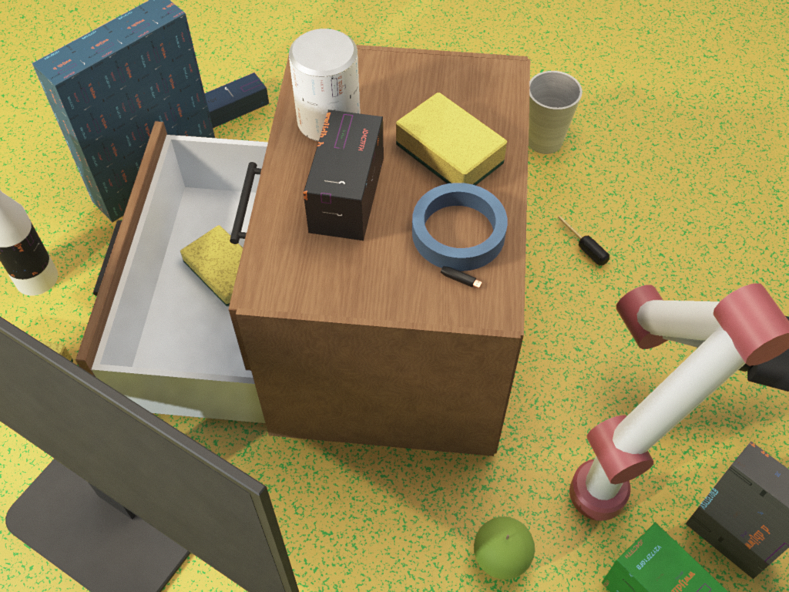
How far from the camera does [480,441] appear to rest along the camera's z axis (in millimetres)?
1119

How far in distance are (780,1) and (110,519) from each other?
1.414 m

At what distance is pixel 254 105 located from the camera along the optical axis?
4.848 feet

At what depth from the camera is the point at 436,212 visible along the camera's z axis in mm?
997

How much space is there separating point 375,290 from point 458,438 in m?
0.273

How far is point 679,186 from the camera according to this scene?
1396mm

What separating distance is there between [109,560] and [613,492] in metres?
0.598

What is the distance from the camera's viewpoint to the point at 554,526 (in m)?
1.102

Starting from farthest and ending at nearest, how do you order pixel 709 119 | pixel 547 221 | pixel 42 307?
pixel 709 119 > pixel 547 221 > pixel 42 307

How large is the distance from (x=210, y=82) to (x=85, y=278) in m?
0.421

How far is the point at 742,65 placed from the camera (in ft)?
5.063

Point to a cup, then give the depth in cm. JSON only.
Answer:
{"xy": [548, 119], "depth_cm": 135.8}

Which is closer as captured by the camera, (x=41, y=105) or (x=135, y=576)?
(x=135, y=576)

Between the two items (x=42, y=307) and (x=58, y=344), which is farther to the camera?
(x=42, y=307)

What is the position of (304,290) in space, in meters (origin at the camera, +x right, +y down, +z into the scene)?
(-0.093, -0.005, 0.940)

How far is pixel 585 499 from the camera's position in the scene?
1.085 meters

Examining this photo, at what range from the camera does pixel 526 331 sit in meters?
1.254

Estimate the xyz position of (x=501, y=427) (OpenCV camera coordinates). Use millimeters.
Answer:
(128, 157, 1090)
